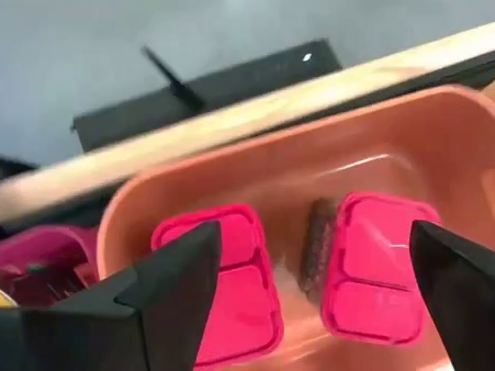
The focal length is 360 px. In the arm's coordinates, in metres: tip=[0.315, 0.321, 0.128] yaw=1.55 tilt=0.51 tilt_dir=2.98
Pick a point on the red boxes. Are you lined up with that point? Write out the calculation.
Red boxes: at (379, 267)
Going straight down, the gripper lands at: (287, 236)
Offset right in the image ≈ 0.033 m
Offset up in the image ≈ -0.013 m
Image right, in the arm's axes = (cos(yaw), sin(yaw)) = (cos(1.55), sin(1.55)) = (0.021, 1.000)
Image up, in the arm's axes = (-sin(yaw), cos(yaw)) = (-1.000, 0.021)
Move = offset right * image right + offset up * image up = 0.033 * (0.021, 1.000) + (-0.013) * (-1.000, 0.021) = (0.014, 0.033) m
Goal = tip + move = (0.315, 0.321) + (0.014, 0.033) = (0.329, 0.354) m
Distance to move = sqrt(0.014^2 + 0.033^2) = 0.036 m
Lined up (within 0.02 m)? 0.036 >= 0.02, so no
